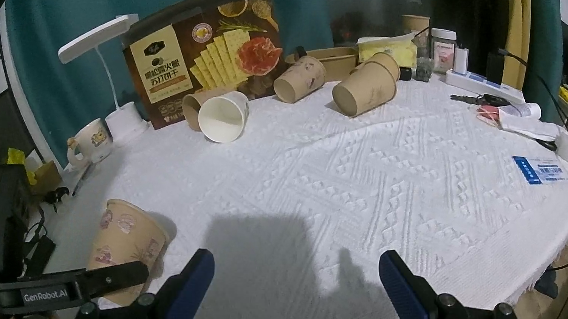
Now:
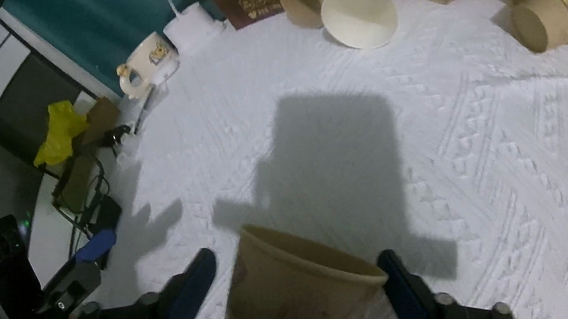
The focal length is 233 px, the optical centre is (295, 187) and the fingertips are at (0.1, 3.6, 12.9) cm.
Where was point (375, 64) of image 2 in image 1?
[227, 151]
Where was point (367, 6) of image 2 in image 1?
[225, 113]
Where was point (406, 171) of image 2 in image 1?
[225, 204]
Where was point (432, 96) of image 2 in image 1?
[253, 164]
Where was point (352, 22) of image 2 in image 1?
[217, 124]
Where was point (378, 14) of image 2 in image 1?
[234, 118]
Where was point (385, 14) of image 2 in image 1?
[236, 117]
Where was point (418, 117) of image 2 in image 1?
[241, 176]
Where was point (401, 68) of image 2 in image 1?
[241, 151]
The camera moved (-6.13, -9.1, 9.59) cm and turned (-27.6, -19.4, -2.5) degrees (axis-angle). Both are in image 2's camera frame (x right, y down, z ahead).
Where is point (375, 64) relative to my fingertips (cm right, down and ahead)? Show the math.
Match in image 1: (227, 151)
Lens distortion: too large to triangulate
Depth by eye ~ 18.0 cm
Right of the camera ~ 7.2 cm
Down from the camera ~ -11.2 cm
Offset = (right, down, depth) - fingertips = (7.2, -11.2, 18.0) - (0.1, 3.6, 12.9) = (7.1, -14.8, 5.1) cm
Is that point where the fingertips would close? no
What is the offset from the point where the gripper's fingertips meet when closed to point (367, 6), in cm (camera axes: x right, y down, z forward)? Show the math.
Match in image 1: (225, 113)
Lens distortion: too large to triangulate
Depth by eye ~ 15.4 cm
Right of the camera ~ 6.5 cm
Down from the camera ~ -16.3 cm
Offset = (right, down, depth) - fingertips = (6.5, -16.3, 15.4) - (0.1, 3.6, 12.9) = (6.4, -19.9, 2.5) cm
Is that point where the fingertips would close? no
